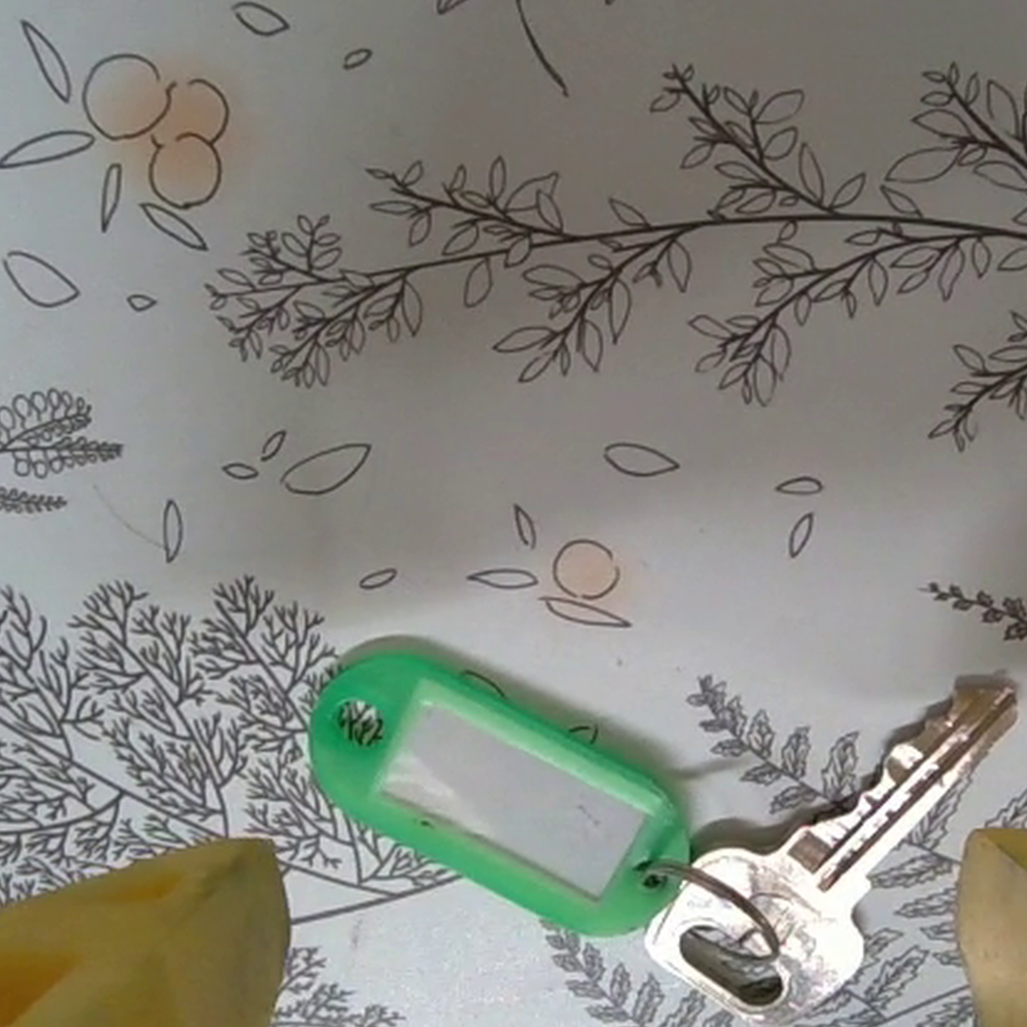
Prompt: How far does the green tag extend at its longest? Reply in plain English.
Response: Roughly 4.9 cm.

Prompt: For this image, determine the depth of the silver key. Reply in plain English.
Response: It's 11.7 cm away.

